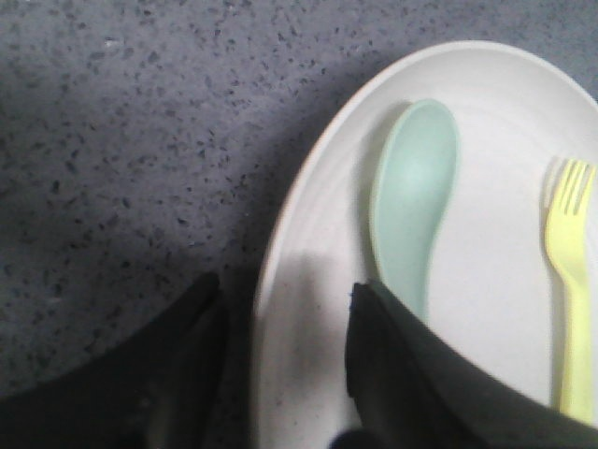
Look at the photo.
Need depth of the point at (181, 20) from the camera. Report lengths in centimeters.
14.8
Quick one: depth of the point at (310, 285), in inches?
5.8
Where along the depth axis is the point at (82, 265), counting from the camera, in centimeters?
12.2
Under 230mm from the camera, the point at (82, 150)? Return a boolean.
true
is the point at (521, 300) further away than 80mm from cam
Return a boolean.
true
